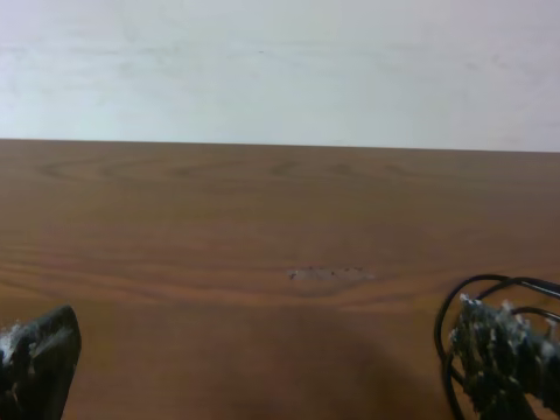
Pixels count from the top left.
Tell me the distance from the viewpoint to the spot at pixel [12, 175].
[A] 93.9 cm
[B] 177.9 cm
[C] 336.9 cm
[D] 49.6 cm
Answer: D
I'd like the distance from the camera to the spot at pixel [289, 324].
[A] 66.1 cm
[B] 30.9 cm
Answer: B
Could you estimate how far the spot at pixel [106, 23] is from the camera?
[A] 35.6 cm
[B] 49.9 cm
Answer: B
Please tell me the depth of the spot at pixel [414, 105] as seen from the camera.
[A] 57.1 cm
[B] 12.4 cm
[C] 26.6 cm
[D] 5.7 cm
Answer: A
